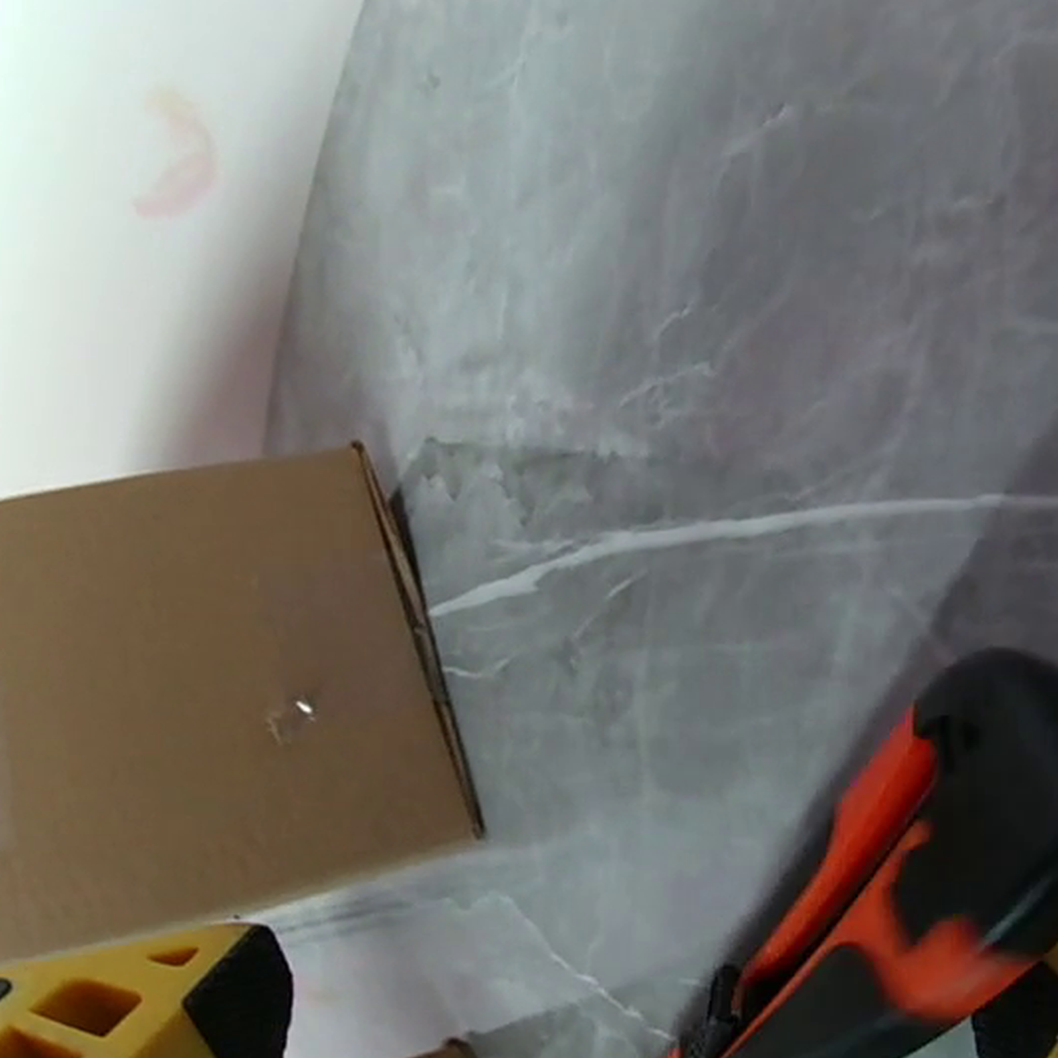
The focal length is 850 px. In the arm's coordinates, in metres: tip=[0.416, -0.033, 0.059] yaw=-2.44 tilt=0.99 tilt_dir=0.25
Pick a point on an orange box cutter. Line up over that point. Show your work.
Orange box cutter: pixel (892, 971)
Spot straight below the gripper: (901, 859)
Offset right in the picture: about 0.029 m
Offset up in the picture: about 0.013 m, ignoring height (the point only appears below the landing spot because of the viewpoint)
Picture right, in the arm's axes = (cos(yaw), sin(yaw)) = (cos(-2.44), sin(-2.44)) = (-0.764, -0.645)
Picture up, in the arm's axes = (-sin(yaw), cos(yaw)) = (0.645, -0.764)
Move = offset right * picture right + offset up * picture up = 0.029 * (-0.764, -0.645) + 0.013 * (0.645, -0.764) = (-0.014, -0.029) m
Goal = tip + move = (0.416, -0.033) + (-0.014, -0.029) = (0.402, -0.062) m
Distance to move = sqrt((-0.014)^2 + (-0.029)^2) = 0.032 m
Lined up before moving (within 0.02 m)? 0.032 >= 0.02, so no
